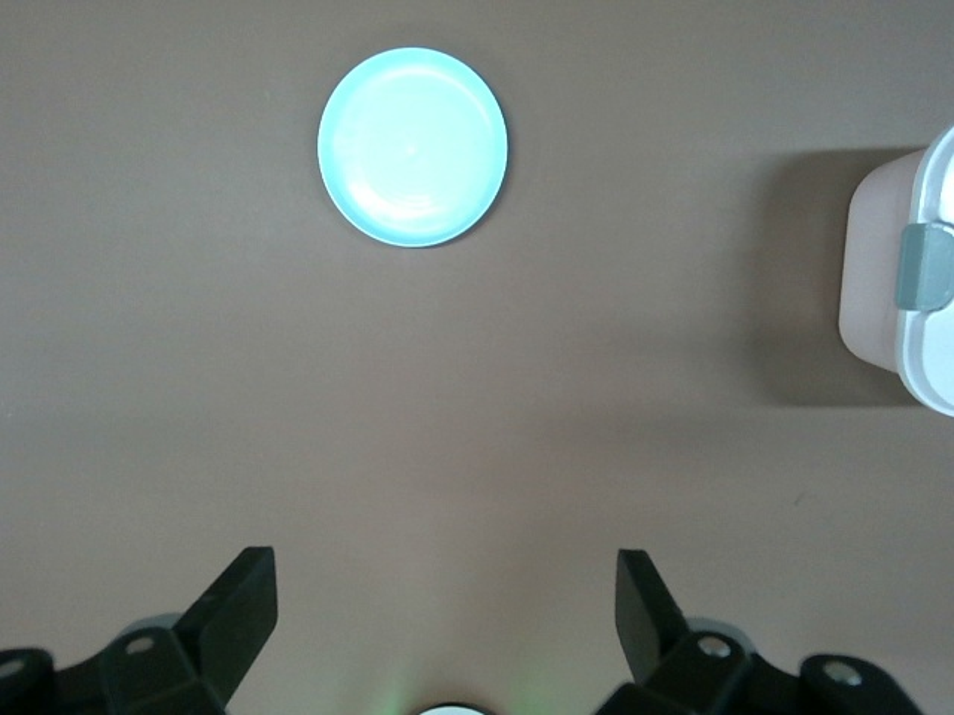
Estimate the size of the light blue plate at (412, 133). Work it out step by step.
Real span ≈ 18.6 cm
Opposite edges: (412, 48), (412, 246)
Span in the image = 246 - 48 = 198 px
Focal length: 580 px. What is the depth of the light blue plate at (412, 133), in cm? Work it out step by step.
Distance from the camera = focal length * real span / span in the image = 580 * 18.6 / 198 = 54.5 cm
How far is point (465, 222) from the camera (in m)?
0.571
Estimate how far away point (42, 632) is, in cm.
68.8
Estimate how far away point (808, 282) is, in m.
0.582
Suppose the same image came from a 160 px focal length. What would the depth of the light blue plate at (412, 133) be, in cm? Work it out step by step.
Distance from the camera = focal length * real span / span in the image = 160 * 18.6 / 198 = 15.0 cm
